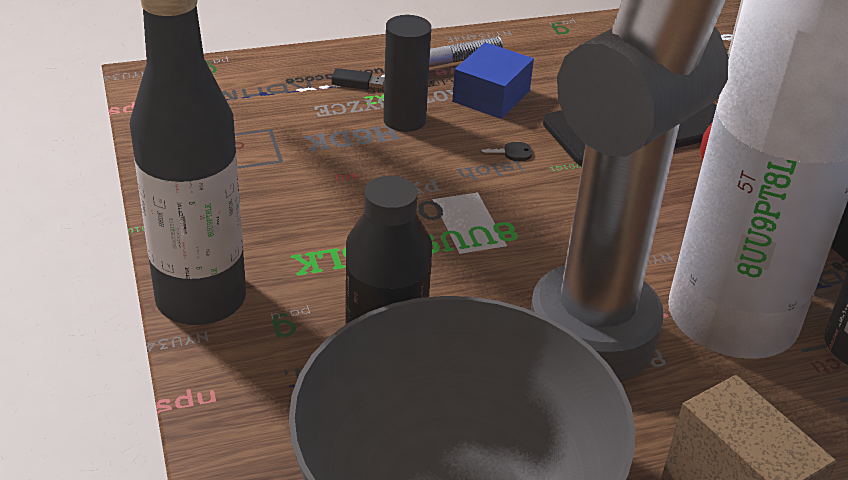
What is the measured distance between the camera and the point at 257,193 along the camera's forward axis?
83.4 cm

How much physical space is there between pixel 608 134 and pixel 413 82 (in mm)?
310

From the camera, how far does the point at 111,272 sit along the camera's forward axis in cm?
195.9

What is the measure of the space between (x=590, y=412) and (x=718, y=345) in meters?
0.138

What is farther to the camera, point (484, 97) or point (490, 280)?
point (484, 97)

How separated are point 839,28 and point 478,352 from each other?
26.7 cm

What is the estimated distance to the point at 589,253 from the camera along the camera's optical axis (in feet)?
2.164

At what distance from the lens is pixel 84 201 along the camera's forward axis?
6.916 ft

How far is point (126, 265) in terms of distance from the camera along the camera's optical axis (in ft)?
6.479

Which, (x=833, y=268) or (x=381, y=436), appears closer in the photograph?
(x=381, y=436)

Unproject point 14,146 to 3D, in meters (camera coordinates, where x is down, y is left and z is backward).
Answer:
(-0.186, 0.814, -2.232)

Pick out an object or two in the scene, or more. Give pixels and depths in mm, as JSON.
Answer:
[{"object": "key", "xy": [512, 151], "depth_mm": 885}, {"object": "plug", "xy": [356, 79], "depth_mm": 946}]

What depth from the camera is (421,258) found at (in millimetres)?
646

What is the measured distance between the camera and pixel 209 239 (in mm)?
683

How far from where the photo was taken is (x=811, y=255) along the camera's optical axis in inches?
26.54

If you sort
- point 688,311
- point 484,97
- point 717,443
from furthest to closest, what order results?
point 484,97, point 688,311, point 717,443

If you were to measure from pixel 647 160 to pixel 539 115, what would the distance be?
1.080ft

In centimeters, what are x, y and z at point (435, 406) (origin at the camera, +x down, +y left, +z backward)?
(9.9, -0.7, -66.4)
